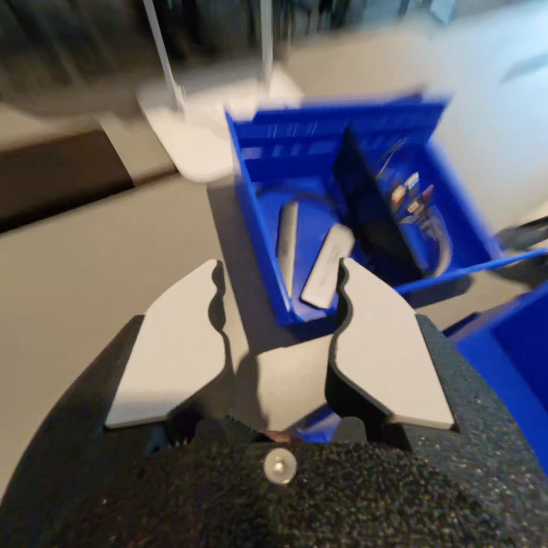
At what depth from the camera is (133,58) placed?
1.545 metres

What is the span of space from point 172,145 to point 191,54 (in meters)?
1.655

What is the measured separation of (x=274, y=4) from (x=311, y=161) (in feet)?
7.351

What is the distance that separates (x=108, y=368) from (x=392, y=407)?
0.074m

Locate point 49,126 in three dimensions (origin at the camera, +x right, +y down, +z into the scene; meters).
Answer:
(-0.268, -0.175, 0.341)

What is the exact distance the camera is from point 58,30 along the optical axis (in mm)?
1531

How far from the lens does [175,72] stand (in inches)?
15.92

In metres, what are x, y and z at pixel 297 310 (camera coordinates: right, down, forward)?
(0.028, 0.042, 0.298)

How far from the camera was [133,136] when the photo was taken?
35.5 cm

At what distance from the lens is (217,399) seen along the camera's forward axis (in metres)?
0.068

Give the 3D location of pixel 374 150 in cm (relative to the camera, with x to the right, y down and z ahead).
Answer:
(13.4, -16.0, 35.4)

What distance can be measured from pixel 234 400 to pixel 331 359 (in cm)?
21.3

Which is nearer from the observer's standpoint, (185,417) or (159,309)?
(185,417)

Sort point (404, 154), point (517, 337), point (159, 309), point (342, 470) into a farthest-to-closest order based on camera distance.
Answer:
point (404, 154), point (517, 337), point (159, 309), point (342, 470)

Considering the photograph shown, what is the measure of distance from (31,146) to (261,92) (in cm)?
30.2

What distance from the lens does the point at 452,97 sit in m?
0.501

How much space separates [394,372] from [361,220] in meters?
0.281

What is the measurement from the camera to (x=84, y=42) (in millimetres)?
1533

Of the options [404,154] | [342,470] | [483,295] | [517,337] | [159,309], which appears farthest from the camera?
[404,154]

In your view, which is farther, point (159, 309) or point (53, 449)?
point (159, 309)

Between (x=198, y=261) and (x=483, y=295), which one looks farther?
(x=483, y=295)

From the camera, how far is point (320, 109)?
0.284 metres

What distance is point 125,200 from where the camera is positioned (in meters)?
0.319
